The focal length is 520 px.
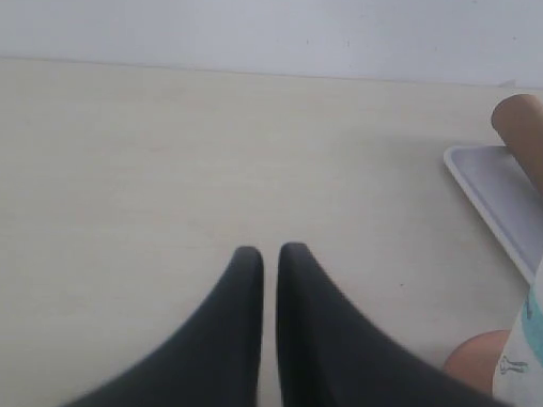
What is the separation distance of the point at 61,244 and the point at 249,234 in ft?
0.451

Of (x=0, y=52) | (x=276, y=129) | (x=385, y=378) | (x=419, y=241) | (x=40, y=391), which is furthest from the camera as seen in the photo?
(x=0, y=52)

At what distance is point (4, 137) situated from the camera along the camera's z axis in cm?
49.2

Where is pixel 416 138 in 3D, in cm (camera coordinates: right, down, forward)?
(15.5, -7.0, 56.2)

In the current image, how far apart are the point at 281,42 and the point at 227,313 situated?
589 millimetres

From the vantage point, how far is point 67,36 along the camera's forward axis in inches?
24.34

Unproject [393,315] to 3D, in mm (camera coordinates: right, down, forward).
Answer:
(82, 74, 359)

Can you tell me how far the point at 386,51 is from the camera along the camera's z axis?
0.649 meters

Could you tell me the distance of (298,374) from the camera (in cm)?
8.1

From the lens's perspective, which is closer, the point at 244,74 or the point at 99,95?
the point at 99,95

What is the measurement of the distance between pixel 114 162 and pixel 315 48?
30.1 centimetres

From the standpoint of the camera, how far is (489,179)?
496 mm

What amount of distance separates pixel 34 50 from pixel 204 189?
1.103 feet

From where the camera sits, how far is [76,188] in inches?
17.30

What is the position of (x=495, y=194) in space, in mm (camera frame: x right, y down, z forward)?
(202, -8, 478)

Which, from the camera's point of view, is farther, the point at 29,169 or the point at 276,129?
the point at 276,129

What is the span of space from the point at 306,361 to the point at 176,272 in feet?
1.016

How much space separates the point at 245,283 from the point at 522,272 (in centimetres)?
35.3

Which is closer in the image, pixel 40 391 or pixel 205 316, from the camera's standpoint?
pixel 205 316

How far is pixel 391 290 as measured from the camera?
0.378 meters

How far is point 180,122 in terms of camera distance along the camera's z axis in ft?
1.788

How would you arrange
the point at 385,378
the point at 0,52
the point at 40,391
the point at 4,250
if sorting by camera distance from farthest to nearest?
the point at 0,52, the point at 4,250, the point at 40,391, the point at 385,378

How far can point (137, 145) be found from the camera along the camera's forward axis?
50.0 cm
